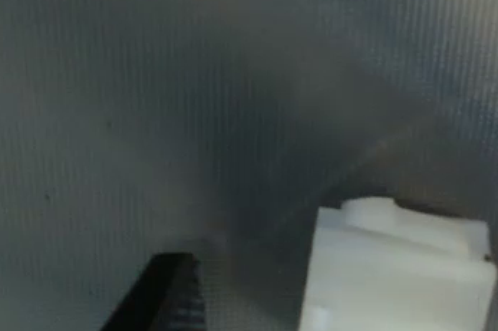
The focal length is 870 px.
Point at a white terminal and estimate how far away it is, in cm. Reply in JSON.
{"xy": [401, 281], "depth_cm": 11.5}
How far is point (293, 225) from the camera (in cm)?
12.8
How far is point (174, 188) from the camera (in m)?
0.12
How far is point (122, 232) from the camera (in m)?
0.13
